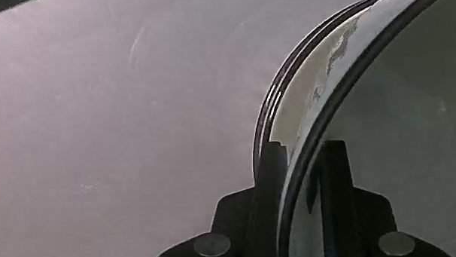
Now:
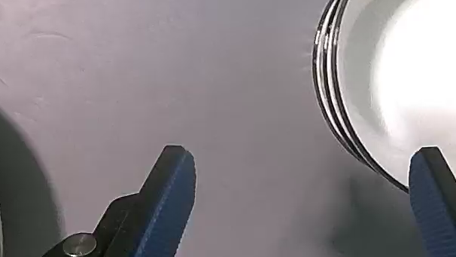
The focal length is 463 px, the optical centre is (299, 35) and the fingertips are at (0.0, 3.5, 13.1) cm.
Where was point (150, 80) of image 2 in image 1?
[67, 157]
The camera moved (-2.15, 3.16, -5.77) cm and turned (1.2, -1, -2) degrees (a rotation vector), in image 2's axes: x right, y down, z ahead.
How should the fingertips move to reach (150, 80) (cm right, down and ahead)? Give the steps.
Match in image 1: (67, 157)
Lens distortion: too large to triangulate
Depth ≈ 24.3 cm
Right of the camera ≈ -8.1 cm
Down from the camera ≈ 2.4 cm
Offset = (right, down, depth) - fingertips = (-8.1, 2.4, 24.3) - (0.0, 3.5, 13.1) = (-8.1, -1.1, 11.2) cm
Between the fingers? no
